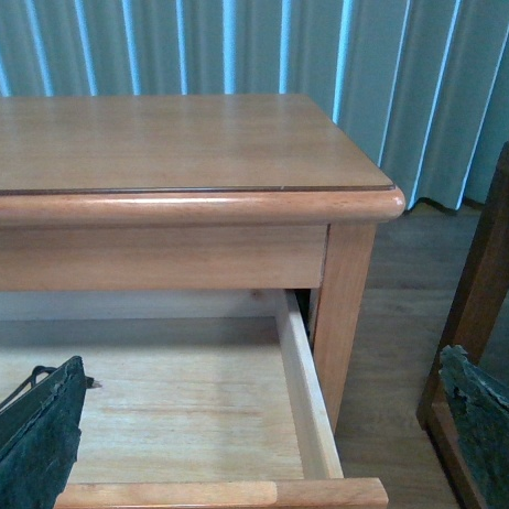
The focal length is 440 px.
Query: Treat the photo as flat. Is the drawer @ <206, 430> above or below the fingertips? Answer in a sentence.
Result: In the photo, the drawer @ <206, 430> is below the fingertips.
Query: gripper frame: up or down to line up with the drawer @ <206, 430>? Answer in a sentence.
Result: For pointing at the drawer @ <206, 430>, the required vertical shift in the gripper frame is down.
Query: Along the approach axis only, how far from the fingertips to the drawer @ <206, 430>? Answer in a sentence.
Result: The forward offset of the drawer @ <206, 430> from the gripper's fingertips along the approach axis is 17.8 centimetres.
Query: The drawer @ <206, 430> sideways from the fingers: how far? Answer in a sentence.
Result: In the left-right direction, the drawer @ <206, 430> is displaced from the claw by 2.1 centimetres to the left.
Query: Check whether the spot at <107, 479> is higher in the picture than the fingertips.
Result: No.
